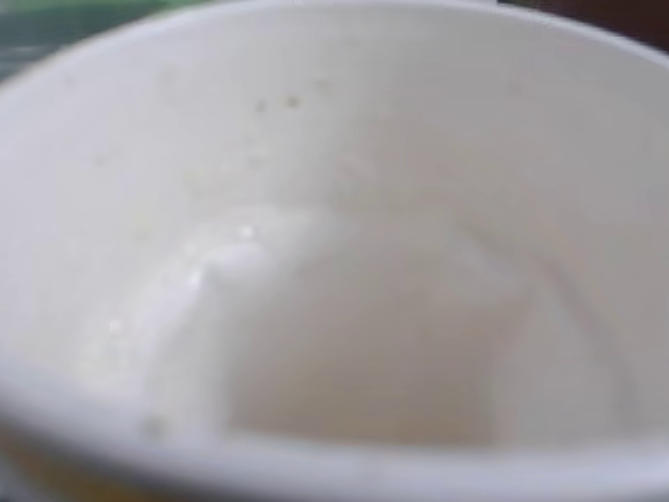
How far do you reckon the point at 138,7 is from the point at 650,30?
A. 6.4 in
B. 4.3 in
C. 2.9 in
D. 9.4 in
B. 4.3 in
Would you say the point at 650,30 sits under 10 in away from the camera?
A. Yes
B. No
A. Yes
What is the distance between the point at 13,16 and the point at 591,6, measured point to point?
A. 2.6 in
B. 4.9 in
B. 4.9 in
How much farther into the scene does the point at 591,6 lie than the point at 13,16?
A. 4.1 in
B. 2.4 in
B. 2.4 in
For the point at 661,6 and the point at 20,40, which is farther from the camera?
A. the point at 661,6
B. the point at 20,40
A. the point at 661,6
Depth estimate for the point at 138,7, please.
A. 3.3 in
B. 5.2 in
B. 5.2 in
Distance between the point at 20,40 and the point at 661,6 please
A. 2.5 in
B. 5.0 in
C. 10.1 in
B. 5.0 in
